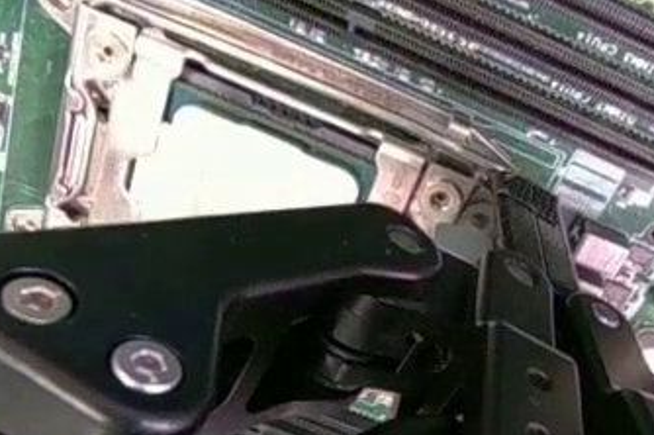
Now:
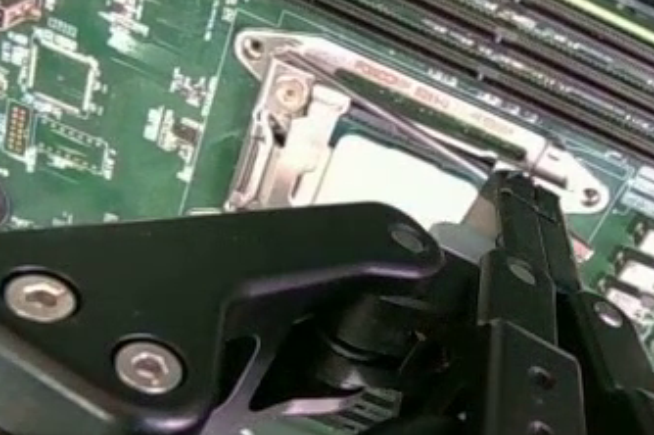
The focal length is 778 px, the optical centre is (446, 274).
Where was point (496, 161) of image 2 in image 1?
[381, 143]
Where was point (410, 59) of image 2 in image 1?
[263, 6]
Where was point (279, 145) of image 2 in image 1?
[103, 121]
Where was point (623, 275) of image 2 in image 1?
hidden
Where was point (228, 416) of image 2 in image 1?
on the gripper
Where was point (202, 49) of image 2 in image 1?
out of view
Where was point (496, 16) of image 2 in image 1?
out of view
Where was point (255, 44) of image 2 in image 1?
out of view
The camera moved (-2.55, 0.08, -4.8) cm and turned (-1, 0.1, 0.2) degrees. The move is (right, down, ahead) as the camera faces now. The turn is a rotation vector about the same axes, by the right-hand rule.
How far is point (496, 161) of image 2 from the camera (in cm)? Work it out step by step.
Same point in image 1: (381, 143)
Lens distortion: small
Without the rotation = (381, 143) rotated by (1, -0.1, -0.2) degrees = (379, 129)
Disparity in x = 379 - 496 = -117 px
Pixels from centre = 379 - 446 = -67 px
Depth = (focal length * move right - pixels from centre * move ahead) / disparity = (778 * (-2.55) - (-67) * (-4.8)) / (-117) = (-1983.9 - 321.6) / (-117) = -2305.5 / (-117) = 19.7 cm
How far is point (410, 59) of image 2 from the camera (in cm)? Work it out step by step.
Same point in image 1: (263, 6)
Lens distortion: small
Without the rotation = (263, 6) rotated by (1, -0.1, -0.2) degrees = (259, -9)
Disparity in x = 259 - 410 = -151 px
Pixels from centre = 259 - 446 = -187 px
Depth = (focal length * move right - pixels from centre * move ahead) / disparity = (778 * (-2.55) - (-187) * (-4.8)) / (-151) = (-1983.9 - 897.6) / (-151) = -2881.5 / (-151) = 19.1 cm
